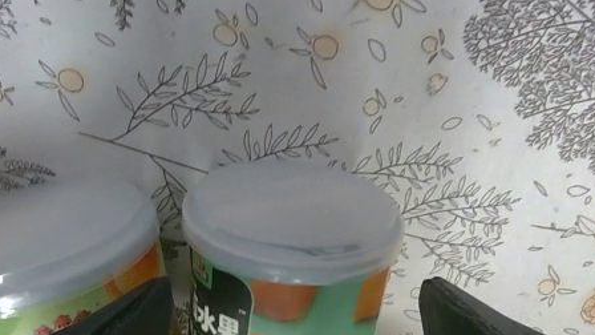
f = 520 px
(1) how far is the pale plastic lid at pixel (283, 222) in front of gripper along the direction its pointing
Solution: Around 0.011 metres.
